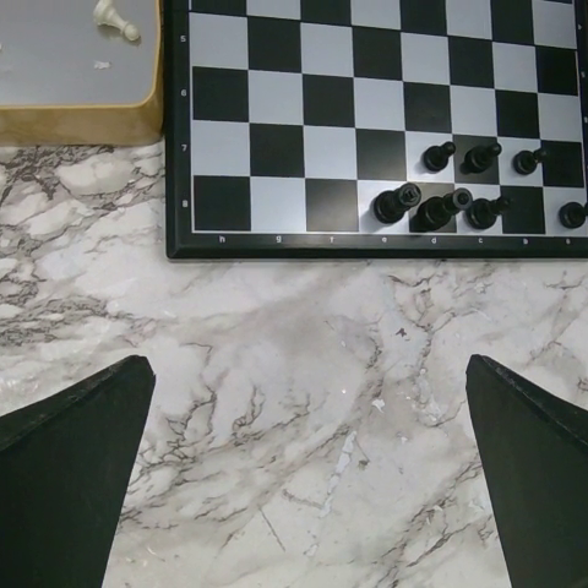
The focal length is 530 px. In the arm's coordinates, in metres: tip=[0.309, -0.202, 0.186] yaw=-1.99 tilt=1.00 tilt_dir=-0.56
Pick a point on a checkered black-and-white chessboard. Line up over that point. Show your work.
Checkered black-and-white chessboard: pixel (322, 86)
Where the gripper would land: (257, 364)
Gap right in the image: about 0.035 m
Gap up in the image: about 0.165 m
Image right, in the arm's axes = (cos(yaw), sin(yaw)) = (cos(-1.99), sin(-1.99)) = (-0.407, -0.913)
Image up, in the arm's axes = (-sin(yaw), cos(yaw)) = (0.913, -0.407)
Move = gap right * image right + gap up * image up = 0.035 * (-0.407, -0.913) + 0.165 * (0.913, -0.407) = (0.136, -0.099) m
Target = tip + move = (0.309, -0.202) + (0.136, -0.099) = (0.445, -0.301) m
Distance to move = sqrt(0.136^2 + (-0.099)^2) = 0.168 m
Lined up before the move (within 0.02 m)? 0.168 >= 0.02, so no
